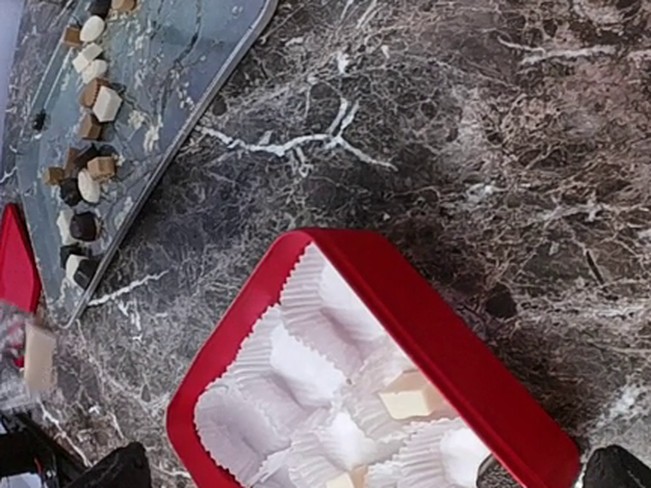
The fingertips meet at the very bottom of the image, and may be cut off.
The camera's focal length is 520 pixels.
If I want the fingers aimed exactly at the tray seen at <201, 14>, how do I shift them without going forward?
13.5 centimetres left, 7.5 centimetres up
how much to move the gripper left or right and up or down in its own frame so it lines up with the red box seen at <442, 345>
3.2 centimetres right, 5.4 centimetres down
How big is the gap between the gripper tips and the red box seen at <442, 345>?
Approximately 12.8 centimetres
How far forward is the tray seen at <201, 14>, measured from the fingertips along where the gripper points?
Approximately 35.5 centimetres
